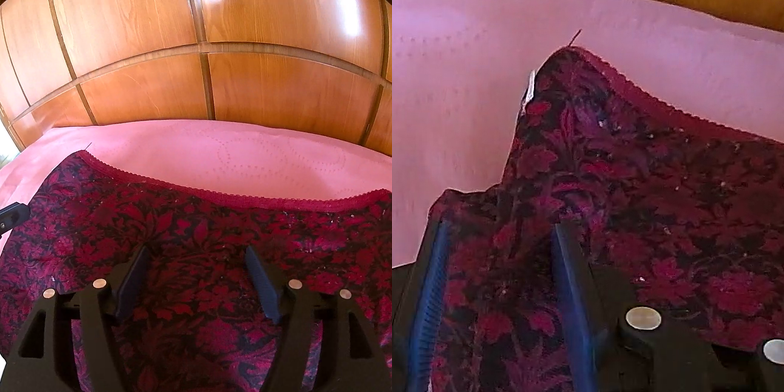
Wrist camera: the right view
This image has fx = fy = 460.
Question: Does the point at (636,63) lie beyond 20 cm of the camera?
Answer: yes

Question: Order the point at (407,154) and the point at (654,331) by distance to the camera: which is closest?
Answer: point at (654,331)

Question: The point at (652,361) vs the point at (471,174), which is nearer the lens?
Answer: point at (652,361)

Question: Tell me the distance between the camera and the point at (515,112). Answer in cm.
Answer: 24.9

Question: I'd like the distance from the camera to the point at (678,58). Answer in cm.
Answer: 32.8

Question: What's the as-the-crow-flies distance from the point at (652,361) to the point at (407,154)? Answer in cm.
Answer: 17.7

